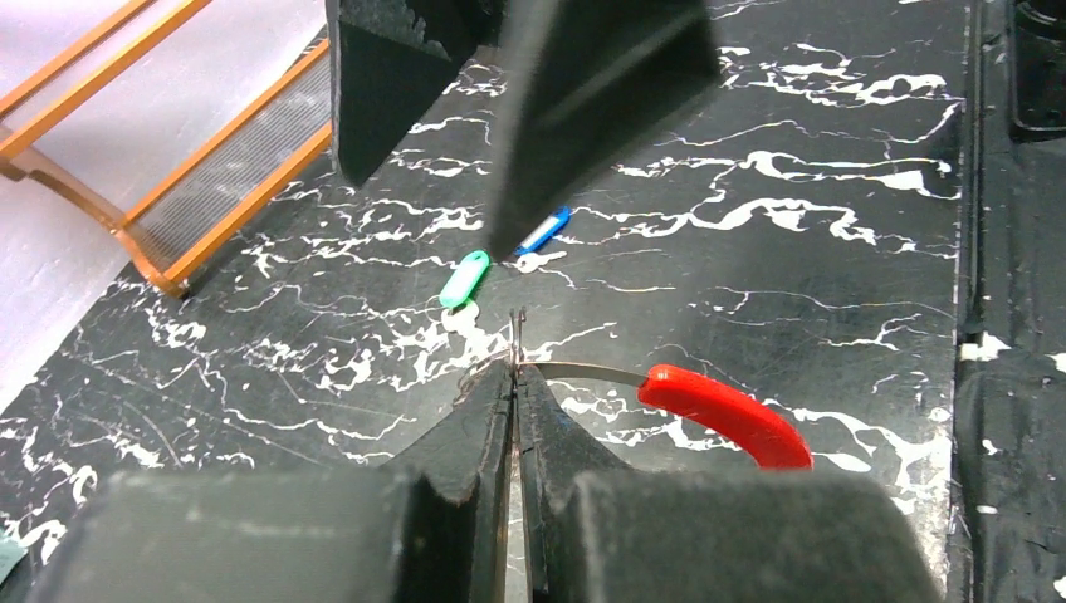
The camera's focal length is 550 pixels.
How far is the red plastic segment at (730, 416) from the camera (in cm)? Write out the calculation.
True span ≈ 1.4 cm
Edge pixels: (721, 434), (744, 393)
Apparent span = √((744 - 721)² + (434 - 393)²) = 47 px
Depth = focal length × true span / apparent span = 550 × 1.4 / 47 = 16.4 cm
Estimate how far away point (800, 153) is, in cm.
32.7
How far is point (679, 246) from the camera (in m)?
0.32
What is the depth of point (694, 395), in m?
0.15
